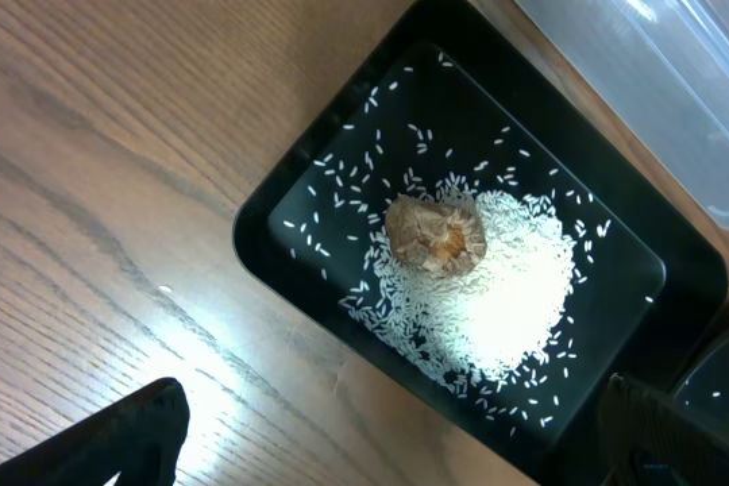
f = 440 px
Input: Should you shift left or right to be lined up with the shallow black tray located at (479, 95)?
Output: right
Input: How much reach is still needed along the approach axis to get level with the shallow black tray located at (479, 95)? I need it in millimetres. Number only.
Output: 224
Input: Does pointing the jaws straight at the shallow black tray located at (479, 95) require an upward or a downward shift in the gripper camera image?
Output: up
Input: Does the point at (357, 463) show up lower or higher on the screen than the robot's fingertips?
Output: lower
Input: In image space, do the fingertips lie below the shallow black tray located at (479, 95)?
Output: yes
